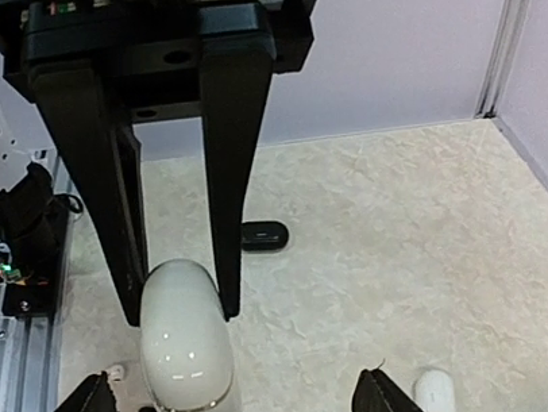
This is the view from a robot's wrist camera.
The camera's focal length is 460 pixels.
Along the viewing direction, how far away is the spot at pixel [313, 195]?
63.7 cm

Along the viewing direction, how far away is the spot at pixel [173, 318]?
11.0 cm

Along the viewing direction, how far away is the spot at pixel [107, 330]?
48.3 cm

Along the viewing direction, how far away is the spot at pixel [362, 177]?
66.2 cm

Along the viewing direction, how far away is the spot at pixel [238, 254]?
12.8 cm

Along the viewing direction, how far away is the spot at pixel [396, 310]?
51.1 cm

